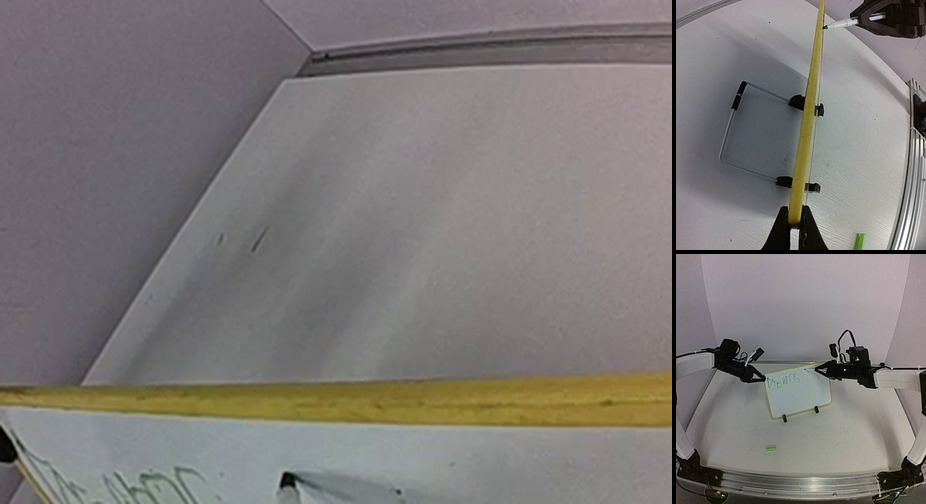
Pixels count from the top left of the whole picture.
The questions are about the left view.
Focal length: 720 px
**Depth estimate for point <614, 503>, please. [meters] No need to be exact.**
Roughly 0.10 m.

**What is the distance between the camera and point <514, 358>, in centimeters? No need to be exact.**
Roughly 36 cm.

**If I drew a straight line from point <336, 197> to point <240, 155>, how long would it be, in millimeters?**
Roughly 201 mm.

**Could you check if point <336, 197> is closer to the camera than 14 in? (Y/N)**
N.

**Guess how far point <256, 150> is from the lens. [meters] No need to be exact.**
Roughly 0.71 m.

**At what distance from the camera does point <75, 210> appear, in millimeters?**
Roughly 681 mm.

